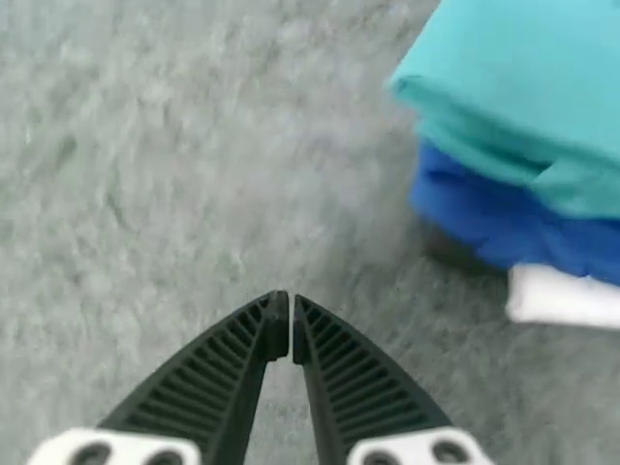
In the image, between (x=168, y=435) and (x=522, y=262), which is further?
(x=522, y=262)

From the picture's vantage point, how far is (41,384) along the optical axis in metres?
0.165

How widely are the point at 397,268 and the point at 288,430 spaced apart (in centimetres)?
7.2

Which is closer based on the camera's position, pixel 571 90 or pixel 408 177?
pixel 571 90

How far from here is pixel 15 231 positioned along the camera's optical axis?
181 mm

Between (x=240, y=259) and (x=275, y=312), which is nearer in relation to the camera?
(x=275, y=312)

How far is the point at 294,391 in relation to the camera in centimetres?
16.1

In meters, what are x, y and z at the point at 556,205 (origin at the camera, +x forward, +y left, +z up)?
(0.123, -0.067, 0.008)

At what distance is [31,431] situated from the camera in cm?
16.1

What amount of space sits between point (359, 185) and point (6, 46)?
0.589 ft

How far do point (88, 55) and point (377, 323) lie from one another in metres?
0.176

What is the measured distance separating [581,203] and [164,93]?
0.169 meters

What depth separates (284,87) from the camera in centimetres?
19.4

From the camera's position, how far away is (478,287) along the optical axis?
0.553 ft

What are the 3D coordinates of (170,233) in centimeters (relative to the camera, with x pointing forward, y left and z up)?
(17.8, 6.1, 0.0)

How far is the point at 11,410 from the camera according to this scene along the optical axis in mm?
163

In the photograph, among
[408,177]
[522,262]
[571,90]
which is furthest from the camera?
[408,177]

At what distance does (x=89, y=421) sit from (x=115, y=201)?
0.086 meters

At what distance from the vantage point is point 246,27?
0.202 meters

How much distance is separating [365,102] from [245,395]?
0.137 m

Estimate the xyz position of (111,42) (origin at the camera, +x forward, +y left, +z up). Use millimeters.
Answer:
(203, 96, 88)

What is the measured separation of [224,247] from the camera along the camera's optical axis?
176 millimetres

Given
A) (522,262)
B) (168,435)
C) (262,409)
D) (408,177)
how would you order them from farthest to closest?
(408,177)
(262,409)
(522,262)
(168,435)
